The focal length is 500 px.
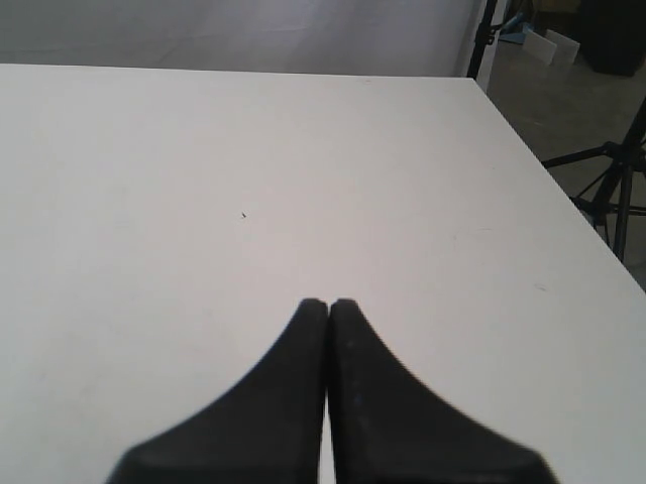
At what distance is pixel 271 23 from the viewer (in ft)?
2.49

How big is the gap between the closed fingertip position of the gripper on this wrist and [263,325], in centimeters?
21.2

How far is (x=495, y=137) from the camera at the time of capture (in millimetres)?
550

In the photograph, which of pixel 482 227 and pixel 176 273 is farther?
pixel 482 227

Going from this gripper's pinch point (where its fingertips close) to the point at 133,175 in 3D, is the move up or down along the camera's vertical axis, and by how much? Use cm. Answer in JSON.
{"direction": "up", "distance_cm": 7.5}

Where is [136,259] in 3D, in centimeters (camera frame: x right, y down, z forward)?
(-13.5, 2.8, 36.5)

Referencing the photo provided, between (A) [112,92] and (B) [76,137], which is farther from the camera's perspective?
(A) [112,92]

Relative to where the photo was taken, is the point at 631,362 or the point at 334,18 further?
the point at 334,18

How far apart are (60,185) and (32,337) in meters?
0.16

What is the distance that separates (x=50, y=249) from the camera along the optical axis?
0.37m

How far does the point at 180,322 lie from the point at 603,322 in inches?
11.56

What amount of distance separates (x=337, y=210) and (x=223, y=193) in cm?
10.2

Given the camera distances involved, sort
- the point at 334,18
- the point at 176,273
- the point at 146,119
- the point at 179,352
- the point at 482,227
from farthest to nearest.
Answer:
1. the point at 334,18
2. the point at 146,119
3. the point at 482,227
4. the point at 176,273
5. the point at 179,352

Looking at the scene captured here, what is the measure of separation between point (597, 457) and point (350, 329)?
25.6 centimetres

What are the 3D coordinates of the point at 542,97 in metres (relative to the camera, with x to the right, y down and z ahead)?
(1.018, -0.576, 2.314)

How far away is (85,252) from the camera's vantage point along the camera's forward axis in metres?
0.37

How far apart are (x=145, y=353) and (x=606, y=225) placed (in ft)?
3.66

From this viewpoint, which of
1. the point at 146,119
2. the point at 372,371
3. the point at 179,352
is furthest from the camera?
the point at 146,119

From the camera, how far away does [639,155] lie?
3.294ft

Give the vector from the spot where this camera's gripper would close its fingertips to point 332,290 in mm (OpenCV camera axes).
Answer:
(6, 16, 235)

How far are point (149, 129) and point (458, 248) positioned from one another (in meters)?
0.33

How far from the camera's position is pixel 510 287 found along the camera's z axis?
0.37 meters

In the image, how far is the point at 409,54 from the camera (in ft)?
2.66

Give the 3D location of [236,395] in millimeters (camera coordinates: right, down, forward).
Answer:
(-13, 26, 74)

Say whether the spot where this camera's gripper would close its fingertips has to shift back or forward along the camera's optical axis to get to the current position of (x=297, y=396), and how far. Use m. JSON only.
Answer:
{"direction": "back", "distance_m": 0.046}

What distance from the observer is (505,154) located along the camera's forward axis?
0.52 meters

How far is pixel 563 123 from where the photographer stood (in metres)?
2.13
